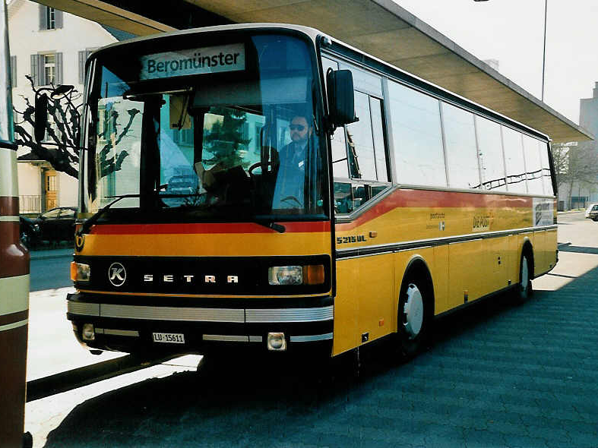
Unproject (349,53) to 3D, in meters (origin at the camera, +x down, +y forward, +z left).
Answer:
(-1.63, 6.60, -0.48)

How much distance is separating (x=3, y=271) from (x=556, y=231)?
1404 cm

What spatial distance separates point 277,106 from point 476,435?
302 centimetres

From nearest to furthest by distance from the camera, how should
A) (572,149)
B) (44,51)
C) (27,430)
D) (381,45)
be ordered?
(27,430) → (381,45) → (44,51) → (572,149)

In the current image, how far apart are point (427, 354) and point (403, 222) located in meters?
1.75

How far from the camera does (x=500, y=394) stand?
6367 millimetres

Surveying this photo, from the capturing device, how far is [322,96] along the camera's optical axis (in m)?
5.82

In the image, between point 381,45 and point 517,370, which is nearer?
point 517,370

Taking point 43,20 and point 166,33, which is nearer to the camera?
point 166,33

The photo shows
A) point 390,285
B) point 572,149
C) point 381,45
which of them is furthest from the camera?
point 572,149

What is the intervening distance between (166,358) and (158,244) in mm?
2348

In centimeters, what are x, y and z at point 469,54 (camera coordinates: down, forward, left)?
(-427, 1731, -428)

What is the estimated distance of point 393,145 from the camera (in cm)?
750

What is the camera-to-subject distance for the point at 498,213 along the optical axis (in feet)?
36.7

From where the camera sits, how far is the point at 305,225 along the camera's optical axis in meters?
5.64

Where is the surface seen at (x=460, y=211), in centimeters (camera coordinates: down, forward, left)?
(-17, 943, -221)

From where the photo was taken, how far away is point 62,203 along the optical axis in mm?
39141

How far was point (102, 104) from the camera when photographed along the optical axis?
623 centimetres

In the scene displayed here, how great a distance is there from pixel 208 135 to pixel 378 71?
235 cm

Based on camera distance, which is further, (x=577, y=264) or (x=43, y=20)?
(x=43, y=20)

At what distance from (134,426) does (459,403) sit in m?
2.77

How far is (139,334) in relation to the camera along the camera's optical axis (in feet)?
19.2

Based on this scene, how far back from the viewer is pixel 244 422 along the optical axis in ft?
18.3
